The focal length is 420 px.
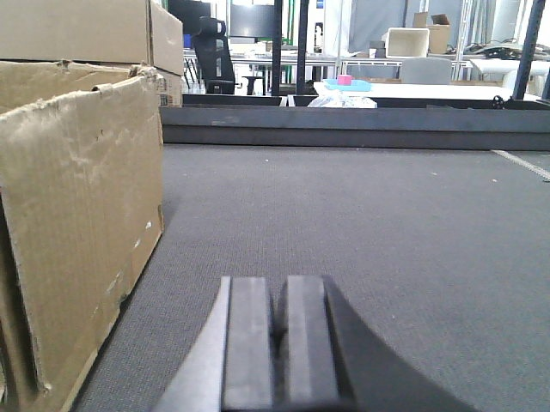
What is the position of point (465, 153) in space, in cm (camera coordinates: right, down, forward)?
(40.0, -8.2, 89.5)

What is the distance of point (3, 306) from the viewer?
0.20 meters

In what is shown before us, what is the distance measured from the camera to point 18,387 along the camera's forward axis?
213mm

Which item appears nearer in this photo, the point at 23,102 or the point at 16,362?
the point at 16,362

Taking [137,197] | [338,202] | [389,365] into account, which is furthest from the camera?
[338,202]

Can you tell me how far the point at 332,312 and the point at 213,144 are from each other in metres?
0.86

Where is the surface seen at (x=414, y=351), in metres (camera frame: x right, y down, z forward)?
(0.108, 0.124, 0.331)

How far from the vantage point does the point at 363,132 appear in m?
0.92

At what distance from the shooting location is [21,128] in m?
0.20

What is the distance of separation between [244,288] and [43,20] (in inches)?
37.85

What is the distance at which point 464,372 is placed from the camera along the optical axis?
0.31 metres

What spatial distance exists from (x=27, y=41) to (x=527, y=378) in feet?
3.27

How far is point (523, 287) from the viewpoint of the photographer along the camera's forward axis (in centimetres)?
41.9

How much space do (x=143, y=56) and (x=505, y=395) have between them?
33.42 inches

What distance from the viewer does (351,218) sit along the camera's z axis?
56.6 cm

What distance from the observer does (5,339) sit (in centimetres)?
20.1

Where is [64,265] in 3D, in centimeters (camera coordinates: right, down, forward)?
(-12.5, 4.4, 25.3)

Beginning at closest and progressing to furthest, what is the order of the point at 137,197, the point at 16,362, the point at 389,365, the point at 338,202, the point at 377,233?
the point at 389,365 < the point at 16,362 < the point at 137,197 < the point at 377,233 < the point at 338,202

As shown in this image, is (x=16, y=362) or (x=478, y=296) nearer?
(x=16, y=362)

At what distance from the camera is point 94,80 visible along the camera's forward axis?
454mm

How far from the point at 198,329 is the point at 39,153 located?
0.20m

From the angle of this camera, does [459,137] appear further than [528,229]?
Yes

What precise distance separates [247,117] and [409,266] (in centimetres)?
54.6
